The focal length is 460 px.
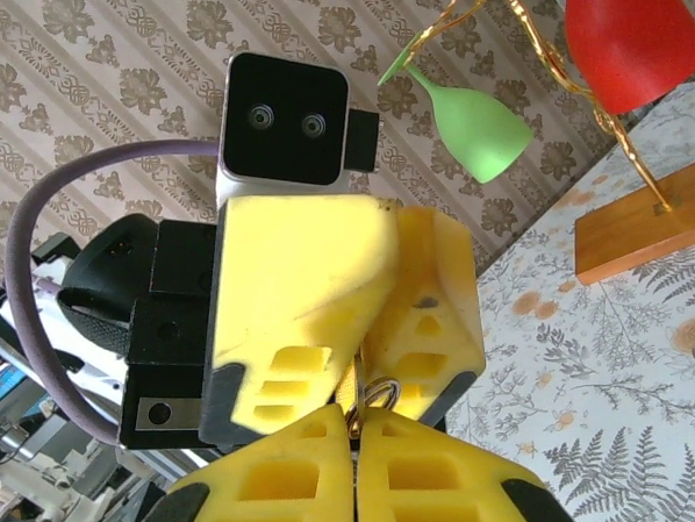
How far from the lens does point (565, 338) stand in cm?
48.5

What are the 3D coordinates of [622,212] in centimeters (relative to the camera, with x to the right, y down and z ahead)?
(33.1, -5.9, 54.0)

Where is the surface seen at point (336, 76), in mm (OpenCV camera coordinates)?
(-4, -66, 162)

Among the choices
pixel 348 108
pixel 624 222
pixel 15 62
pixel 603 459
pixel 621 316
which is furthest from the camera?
pixel 15 62

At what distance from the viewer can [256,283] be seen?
75 mm

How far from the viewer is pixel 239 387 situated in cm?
8.6

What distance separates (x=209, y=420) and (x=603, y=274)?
20.32 inches

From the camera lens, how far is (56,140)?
2.242ft

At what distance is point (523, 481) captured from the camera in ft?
0.206

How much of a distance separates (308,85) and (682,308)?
1.358 feet

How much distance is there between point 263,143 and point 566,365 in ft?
1.370

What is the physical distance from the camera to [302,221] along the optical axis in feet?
0.242

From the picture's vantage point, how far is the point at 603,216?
1.844 ft

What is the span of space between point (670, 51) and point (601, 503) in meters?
0.338

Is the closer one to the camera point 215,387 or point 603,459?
point 215,387

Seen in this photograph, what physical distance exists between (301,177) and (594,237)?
1.629 feet

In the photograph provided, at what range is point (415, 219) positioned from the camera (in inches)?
3.26

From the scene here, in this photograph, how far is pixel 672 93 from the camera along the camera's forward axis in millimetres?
698

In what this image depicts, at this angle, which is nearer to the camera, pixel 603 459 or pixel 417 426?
pixel 417 426

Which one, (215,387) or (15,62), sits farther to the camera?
(15,62)

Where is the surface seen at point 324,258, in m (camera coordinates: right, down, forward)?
(-0.004, 0.000, 0.071)

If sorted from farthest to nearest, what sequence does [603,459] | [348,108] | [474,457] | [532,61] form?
[532,61] > [603,459] > [348,108] > [474,457]

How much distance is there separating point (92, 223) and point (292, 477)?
2.497ft
